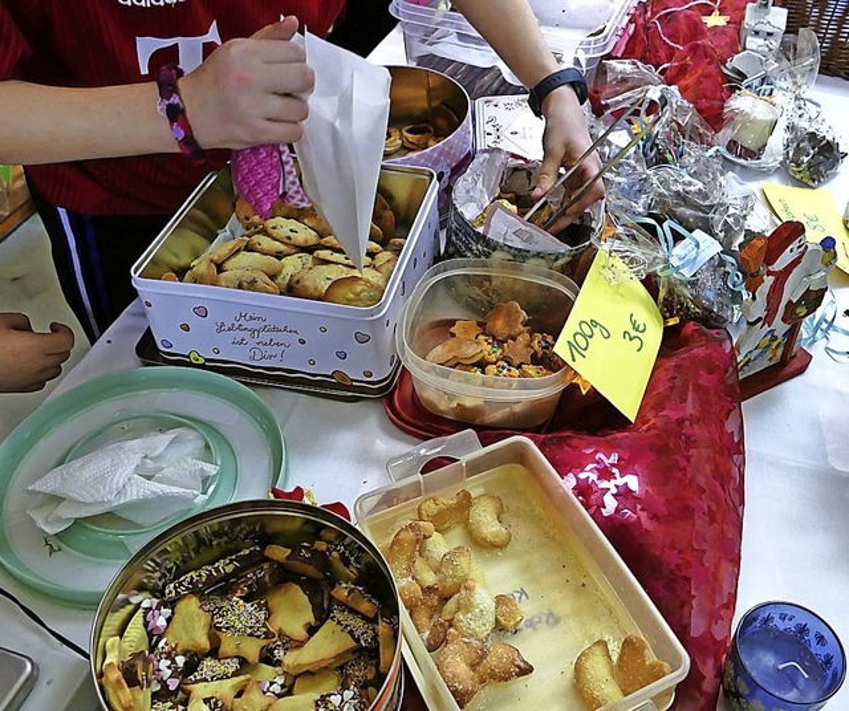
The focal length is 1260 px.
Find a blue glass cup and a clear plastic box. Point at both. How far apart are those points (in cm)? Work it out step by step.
Blue glass cup: at (783, 659), depth ≈ 76.5 cm
Clear plastic box: at (475, 303), depth ≈ 95.5 cm
Difference in the image plane ≈ 28.7 cm
Depth difference = 95.5 - 76.5 = 19.0 cm
Straight-line distance = sqrt(difference in the image plane^2 + depth difference^2) = sqrt(28.7^2 + 19.0^2) = 34.4 cm
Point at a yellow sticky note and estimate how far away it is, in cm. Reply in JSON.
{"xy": [613, 333], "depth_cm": 89.6}
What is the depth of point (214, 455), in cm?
87.2
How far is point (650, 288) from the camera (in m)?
0.959
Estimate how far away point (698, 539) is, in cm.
79.5
